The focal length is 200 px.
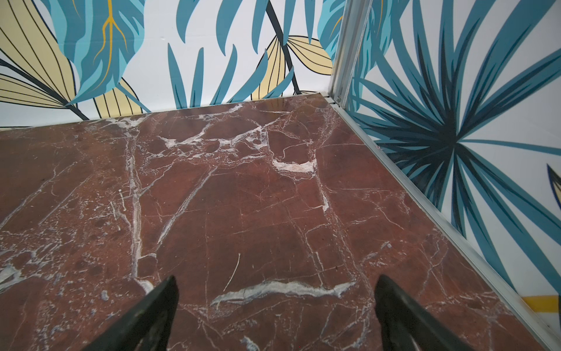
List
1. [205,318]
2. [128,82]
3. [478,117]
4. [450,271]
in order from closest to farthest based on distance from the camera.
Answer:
[205,318] → [450,271] → [478,117] → [128,82]

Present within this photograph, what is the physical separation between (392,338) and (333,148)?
258mm

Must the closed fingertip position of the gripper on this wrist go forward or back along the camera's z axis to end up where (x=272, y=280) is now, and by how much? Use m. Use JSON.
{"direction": "forward", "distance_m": 0.090}

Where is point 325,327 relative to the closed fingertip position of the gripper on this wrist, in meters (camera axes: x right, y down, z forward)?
(0.041, 0.069, 0.068)

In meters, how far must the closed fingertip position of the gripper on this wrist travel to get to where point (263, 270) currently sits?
0.104

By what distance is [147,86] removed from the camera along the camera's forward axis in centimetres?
37.7

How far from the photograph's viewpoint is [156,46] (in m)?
0.343

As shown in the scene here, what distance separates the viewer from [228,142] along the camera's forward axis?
318 mm

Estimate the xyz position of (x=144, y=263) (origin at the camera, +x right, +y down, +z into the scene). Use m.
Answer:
(-0.128, 0.083, 0.193)

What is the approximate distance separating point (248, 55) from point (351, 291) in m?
0.402

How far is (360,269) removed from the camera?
0.194 metres

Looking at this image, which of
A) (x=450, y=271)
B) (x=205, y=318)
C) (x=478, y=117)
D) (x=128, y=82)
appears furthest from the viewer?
(x=128, y=82)

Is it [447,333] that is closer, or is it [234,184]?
[447,333]

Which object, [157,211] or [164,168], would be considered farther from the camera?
[164,168]

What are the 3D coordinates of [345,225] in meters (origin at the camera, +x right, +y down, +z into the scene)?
(0.080, 0.056, 0.225)

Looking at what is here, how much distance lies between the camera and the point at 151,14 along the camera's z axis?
31.5 centimetres

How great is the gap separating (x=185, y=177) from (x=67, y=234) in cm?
12.8

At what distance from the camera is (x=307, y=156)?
0.989ft

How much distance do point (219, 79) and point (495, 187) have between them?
453 millimetres

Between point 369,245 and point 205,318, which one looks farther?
point 369,245

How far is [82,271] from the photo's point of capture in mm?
187

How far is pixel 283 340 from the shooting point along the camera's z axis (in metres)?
0.157

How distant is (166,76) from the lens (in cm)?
37.5

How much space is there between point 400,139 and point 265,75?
0.952ft

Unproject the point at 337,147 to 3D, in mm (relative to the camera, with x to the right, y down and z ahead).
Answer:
(100, -38, 317)

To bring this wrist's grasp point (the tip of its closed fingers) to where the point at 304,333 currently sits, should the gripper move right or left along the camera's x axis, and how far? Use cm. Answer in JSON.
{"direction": "right", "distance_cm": 2.3}

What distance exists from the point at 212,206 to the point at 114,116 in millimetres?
325
